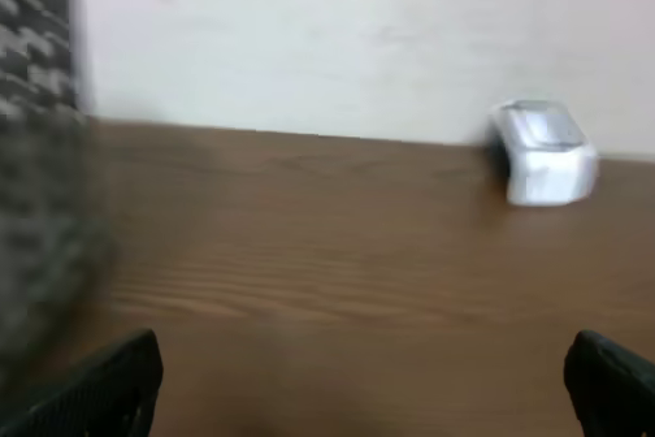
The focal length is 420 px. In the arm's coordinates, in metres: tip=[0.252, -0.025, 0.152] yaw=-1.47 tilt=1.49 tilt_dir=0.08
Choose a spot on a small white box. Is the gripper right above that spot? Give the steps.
Small white box: at (551, 155)
Where the gripper would land: below the picture
Error right in the picture ≈ 0.230 m
Error up in the picture ≈ 0.372 m
Picture right, in the arm's axes = (cos(yaw), sin(yaw)) = (cos(-1.47), sin(-1.47)) = (0.101, -0.995)
Picture up, in the arm's axes = (-sin(yaw), cos(yaw)) = (0.995, 0.101)
Move = error right × picture right + error up × picture up = 0.230 × (0.101, -0.995) + 0.372 × (0.995, 0.101) = (0.393, -0.191) m
New position = tip + move = (0.252, -0.025) + (0.393, -0.191) = (0.645, -0.216) m
Length of the move = √(0.393² + (-0.191)²) = 0.437 m
Lined up (within 0.02 m)? 0.437 ≥ 0.02, so no
